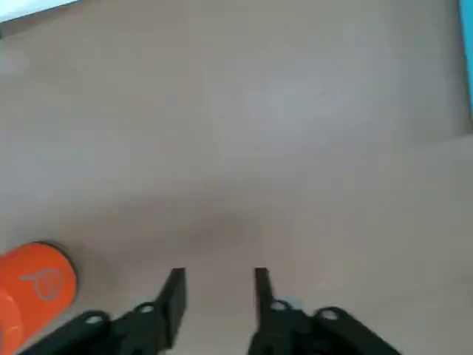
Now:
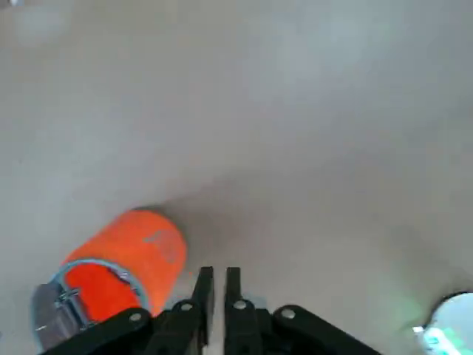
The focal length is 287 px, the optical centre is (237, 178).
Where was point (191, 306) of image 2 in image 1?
on the gripper
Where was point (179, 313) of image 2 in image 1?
on the gripper
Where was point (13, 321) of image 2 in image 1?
out of view
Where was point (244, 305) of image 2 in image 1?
on the gripper
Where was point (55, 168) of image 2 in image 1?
out of view
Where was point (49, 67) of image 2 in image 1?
out of view
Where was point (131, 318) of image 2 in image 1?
on the gripper
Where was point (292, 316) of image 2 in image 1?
on the gripper
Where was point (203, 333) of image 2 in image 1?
on the gripper
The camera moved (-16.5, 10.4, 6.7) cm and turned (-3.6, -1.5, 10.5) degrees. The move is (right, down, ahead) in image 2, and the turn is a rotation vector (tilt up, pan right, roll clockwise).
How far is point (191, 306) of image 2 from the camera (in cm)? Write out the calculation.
Same point in image 1: it moves with the camera, so can't triangulate
Depth by eye ~ 11.2 cm
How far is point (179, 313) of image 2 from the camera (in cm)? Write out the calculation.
Same point in image 1: it moves with the camera, so can't triangulate
Depth by eye ~ 10.5 cm
